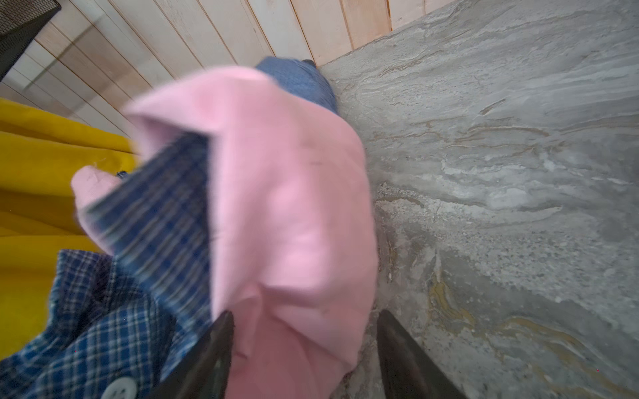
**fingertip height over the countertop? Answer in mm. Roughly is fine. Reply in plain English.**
To bring its tips level with the countertop, the hand must descend 88 mm.

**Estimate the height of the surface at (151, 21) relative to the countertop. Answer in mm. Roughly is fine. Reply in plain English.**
Measured up from the countertop, the surface at (151, 21) is at 174 mm.

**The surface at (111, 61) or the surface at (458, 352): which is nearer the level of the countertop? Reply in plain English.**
The one that's lower is the surface at (458, 352).

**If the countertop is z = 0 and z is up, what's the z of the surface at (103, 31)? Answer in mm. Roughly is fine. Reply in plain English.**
Measured up from the countertop, the surface at (103, 31) is at 204 mm.

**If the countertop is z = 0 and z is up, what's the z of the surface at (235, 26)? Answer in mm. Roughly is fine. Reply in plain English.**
Relative to the countertop, the height of the surface at (235, 26) is 104 mm.

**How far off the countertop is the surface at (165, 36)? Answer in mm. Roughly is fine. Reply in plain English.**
Relative to the countertop, the height of the surface at (165, 36) is 148 mm.

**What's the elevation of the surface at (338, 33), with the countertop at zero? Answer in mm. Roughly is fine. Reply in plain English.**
Relative to the countertop, the height of the surface at (338, 33) is 23 mm.

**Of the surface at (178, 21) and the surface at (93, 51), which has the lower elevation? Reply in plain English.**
Of the surface at (178, 21) and the surface at (93, 51), the surface at (178, 21) is lower.

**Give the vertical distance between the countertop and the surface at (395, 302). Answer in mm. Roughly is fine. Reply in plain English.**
Relative to the countertop, the height of the surface at (395, 302) is 0 mm.

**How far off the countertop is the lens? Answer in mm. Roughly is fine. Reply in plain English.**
The lens's height over the countertop is 183 mm.

